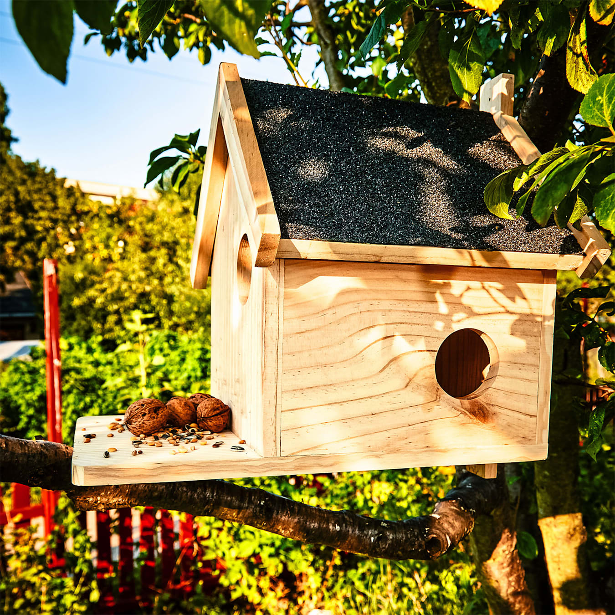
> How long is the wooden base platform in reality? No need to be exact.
35 cm
